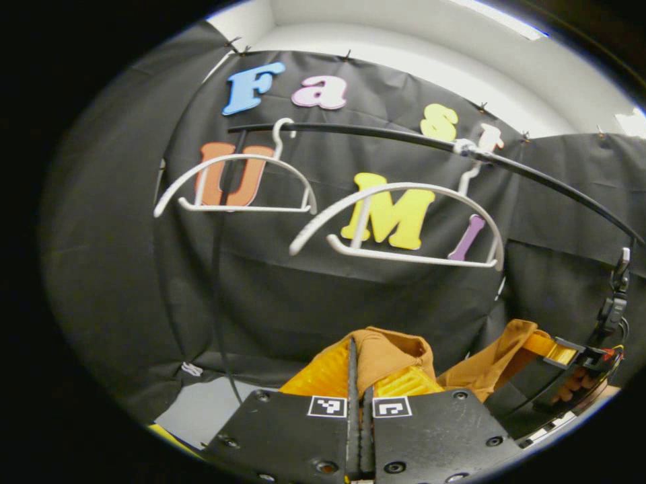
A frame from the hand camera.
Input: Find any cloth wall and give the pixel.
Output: (310, 296)
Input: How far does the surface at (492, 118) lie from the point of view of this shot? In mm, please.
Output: 656 millimeters
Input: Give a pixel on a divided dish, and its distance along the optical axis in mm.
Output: not in frame
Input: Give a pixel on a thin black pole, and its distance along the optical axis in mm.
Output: (217, 245), 381 millimeters
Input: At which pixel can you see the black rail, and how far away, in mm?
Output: (404, 138), 234 millimeters
